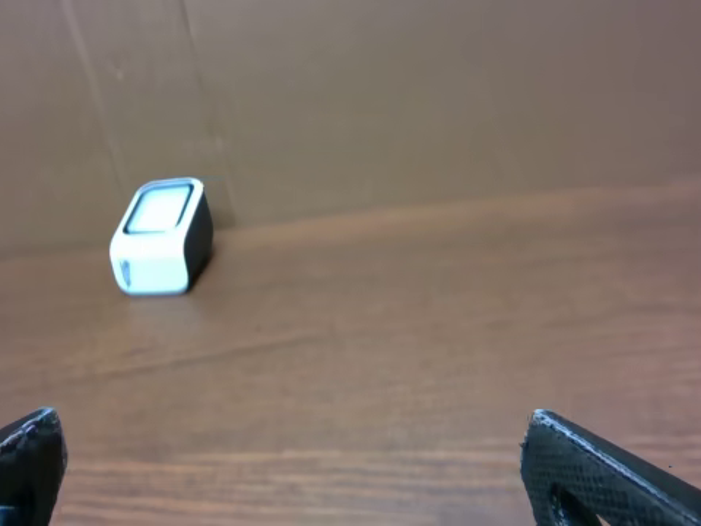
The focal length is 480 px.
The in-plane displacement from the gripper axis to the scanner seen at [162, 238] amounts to 137 mm to the left and 115 mm down.
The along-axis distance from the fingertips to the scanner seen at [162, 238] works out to 390 mm.
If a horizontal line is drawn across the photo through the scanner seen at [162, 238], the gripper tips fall below it.
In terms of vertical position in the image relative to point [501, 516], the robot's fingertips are further up.
